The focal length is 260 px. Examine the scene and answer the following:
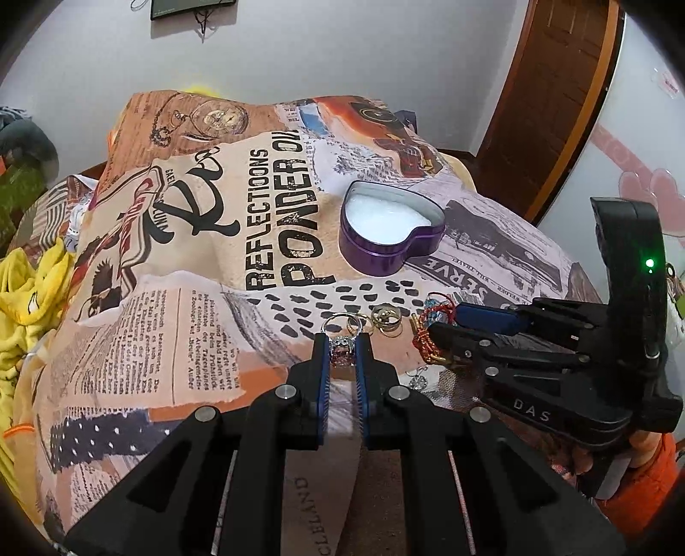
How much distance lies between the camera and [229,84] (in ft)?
3.12

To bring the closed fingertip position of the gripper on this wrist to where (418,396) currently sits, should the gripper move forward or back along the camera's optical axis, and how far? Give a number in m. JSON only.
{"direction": "back", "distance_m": 0.054}

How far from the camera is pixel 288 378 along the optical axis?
0.09 metres

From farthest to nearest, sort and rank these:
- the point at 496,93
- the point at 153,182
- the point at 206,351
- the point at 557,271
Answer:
the point at 496,93 > the point at 153,182 > the point at 557,271 > the point at 206,351

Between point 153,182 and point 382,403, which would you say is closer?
point 382,403

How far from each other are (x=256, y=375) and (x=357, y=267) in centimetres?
12.7

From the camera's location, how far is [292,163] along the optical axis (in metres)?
0.30

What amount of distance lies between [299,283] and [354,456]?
0.13 m

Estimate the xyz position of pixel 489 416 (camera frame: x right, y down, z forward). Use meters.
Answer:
(0.045, 0.043, 0.063)

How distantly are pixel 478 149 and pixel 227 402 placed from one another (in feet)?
7.92

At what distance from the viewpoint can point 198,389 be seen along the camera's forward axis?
0.10m

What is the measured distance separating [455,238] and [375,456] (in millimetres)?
227

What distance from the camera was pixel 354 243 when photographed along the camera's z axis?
20.9 cm

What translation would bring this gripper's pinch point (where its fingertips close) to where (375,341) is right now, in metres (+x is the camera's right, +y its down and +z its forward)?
(0.022, 0.009, 0.042)

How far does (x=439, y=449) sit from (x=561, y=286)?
0.28 meters

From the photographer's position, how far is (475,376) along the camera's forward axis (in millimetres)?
157

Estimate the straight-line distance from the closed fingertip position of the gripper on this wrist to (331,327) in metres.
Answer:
0.04

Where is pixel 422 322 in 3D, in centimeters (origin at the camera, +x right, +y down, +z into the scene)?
(5.9, 3.5, 18.6)

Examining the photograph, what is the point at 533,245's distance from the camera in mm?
269

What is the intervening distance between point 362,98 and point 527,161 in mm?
1520

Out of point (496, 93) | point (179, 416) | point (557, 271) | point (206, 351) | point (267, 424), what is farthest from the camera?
point (496, 93)

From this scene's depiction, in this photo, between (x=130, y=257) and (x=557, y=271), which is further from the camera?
(x=557, y=271)

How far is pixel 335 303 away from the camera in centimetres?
19.1

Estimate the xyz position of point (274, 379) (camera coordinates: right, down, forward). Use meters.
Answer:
(-0.035, 0.052, 0.123)

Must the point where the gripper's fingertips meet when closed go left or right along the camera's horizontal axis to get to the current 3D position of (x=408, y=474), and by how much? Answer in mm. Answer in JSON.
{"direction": "right", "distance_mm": 17}

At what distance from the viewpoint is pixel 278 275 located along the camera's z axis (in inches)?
8.03
